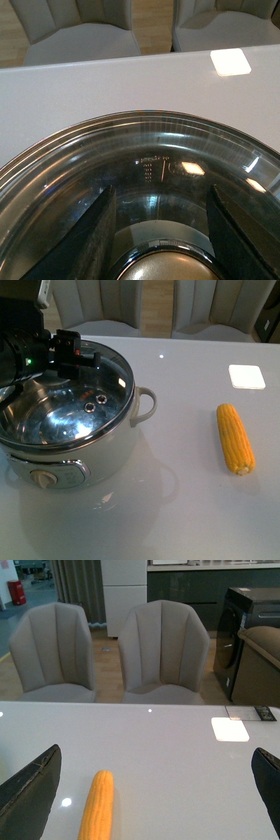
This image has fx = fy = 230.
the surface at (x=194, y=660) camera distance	46.5 inches
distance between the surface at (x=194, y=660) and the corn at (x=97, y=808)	37.5 inches
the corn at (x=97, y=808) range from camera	15.0 inches
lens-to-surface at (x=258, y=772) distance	3.7 inches
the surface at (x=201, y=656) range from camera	45.3 inches
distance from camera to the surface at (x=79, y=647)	47.8 inches
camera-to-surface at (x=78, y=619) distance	45.4 inches
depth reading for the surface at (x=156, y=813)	16.9 inches
